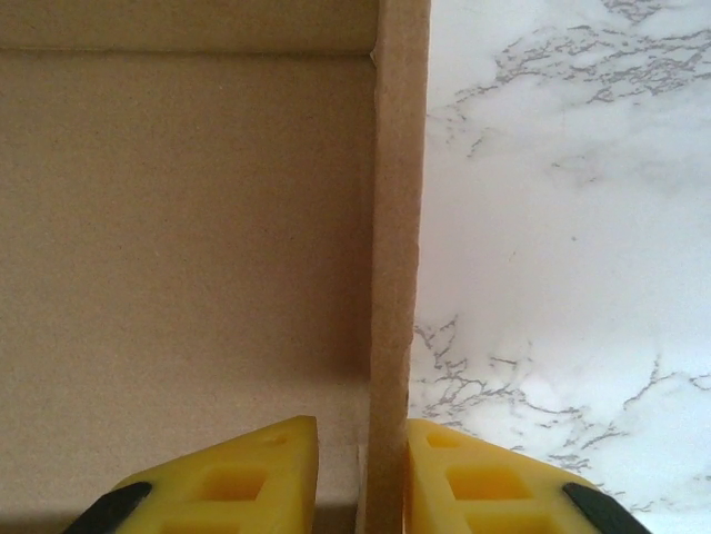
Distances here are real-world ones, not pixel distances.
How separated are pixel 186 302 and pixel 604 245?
0.12 m

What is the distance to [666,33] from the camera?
129mm

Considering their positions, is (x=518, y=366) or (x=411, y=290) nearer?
(x=411, y=290)

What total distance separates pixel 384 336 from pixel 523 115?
9.1cm

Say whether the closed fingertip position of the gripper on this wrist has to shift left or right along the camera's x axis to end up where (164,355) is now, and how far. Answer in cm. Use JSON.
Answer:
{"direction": "left", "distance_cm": 5.4}

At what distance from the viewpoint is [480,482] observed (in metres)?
0.07

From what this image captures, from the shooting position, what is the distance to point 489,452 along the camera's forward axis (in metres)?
0.07

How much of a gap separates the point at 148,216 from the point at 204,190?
0.68 inches

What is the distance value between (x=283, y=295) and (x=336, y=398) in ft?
0.11

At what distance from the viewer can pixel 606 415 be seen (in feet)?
0.43

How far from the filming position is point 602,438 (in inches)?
5.22

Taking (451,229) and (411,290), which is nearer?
(411,290)

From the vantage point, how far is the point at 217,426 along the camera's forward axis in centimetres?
12.5

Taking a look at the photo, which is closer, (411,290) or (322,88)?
(411,290)

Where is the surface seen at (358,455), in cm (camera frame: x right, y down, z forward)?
(0.1, 5.3, 12.6)

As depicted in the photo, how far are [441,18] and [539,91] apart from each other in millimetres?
36

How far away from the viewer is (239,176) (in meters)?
0.12

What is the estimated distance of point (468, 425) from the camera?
13.0 centimetres

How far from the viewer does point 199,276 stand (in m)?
0.12

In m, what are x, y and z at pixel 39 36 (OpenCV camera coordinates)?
(-0.084, -0.062, 0.116)

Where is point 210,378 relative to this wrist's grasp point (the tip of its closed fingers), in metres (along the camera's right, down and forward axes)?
(-0.042, -0.005, 0.030)

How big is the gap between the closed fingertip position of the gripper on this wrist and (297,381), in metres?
0.04

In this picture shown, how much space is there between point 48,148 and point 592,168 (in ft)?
0.51

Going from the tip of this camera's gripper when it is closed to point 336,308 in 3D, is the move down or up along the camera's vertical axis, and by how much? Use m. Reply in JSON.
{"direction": "up", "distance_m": 0.025}

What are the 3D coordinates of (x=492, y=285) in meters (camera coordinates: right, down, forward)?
(0.041, 0.004, 0.129)
